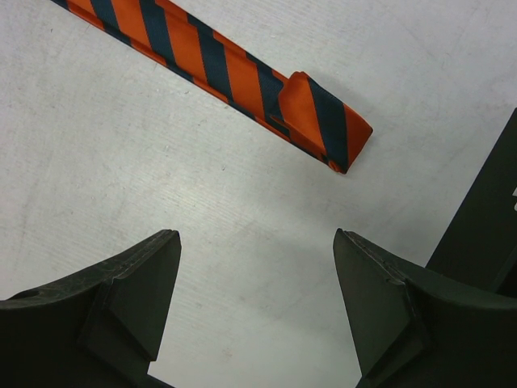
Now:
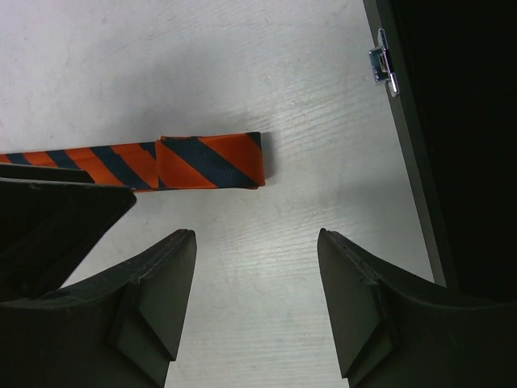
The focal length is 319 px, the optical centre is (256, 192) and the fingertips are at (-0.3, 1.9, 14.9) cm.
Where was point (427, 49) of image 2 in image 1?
out of view
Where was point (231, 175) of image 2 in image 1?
[339, 151]
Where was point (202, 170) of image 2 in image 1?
[324, 137]
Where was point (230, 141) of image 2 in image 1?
[360, 124]
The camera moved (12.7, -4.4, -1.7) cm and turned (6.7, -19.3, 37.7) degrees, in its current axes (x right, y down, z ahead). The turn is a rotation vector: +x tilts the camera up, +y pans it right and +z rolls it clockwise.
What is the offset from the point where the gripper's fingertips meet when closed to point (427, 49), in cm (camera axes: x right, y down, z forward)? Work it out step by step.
In image 1: out of view, so can't triangulate
Depth by eye ~ 16.4 cm
Right of the camera ~ 8.9 cm
Down from the camera ~ -7.5 cm
From the fingertips = (right, down, depth) - fingertips = (8.9, -7.5, 16.4) - (-0.3, 1.9, 14.9) = (9.2, -9.4, 1.5) cm
Is that point where the fingertips would close? no
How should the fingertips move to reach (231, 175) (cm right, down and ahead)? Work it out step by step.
In image 1: (339, 151)
Lens distortion: small
Without the rotation = (339, 151) rotated by (-6.7, 19.3, -37.7) degrees = (420, 99)
Disparity in x = 420 - 231 = 189 px
Pixels from centre = 420 - 256 = 164 px
Depth = (focal length * move right - pixels from centre * move ahead) / disparity = (319 * 12.7 - 164 * (-1.7)) / 189 = (4051.3 - (-278.8)) / 189 = 4330.1 / 189 = 22.9 cm
Right of the camera = (x - centre x) * depth / focal length = (231 - 256) * 22.9 / 319 = -1.8 cm
Down from the camera = (y - centre y) * depth / focal length = (175 - 192) * 22.9 / 319 = -1.2 cm
From the fingertips = (right, down, depth) - fingertips = (-1.8, -1.2, 22.9) - (-0.3, 1.9, 14.9) = (-1.5, -3.1, 8.0) cm
Is that point where the fingertips would close? no
